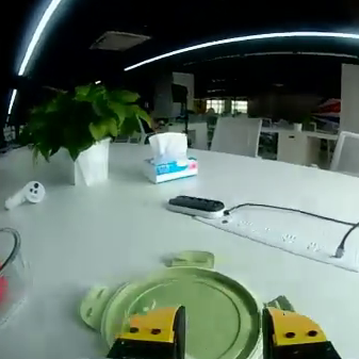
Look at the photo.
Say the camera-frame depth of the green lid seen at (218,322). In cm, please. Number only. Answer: 17.9
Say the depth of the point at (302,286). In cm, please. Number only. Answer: 21.2
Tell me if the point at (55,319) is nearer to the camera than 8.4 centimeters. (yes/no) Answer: No.
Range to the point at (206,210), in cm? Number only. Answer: 40.7
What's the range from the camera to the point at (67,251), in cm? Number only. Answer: 32.1
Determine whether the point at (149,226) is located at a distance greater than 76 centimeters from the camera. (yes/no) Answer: No.
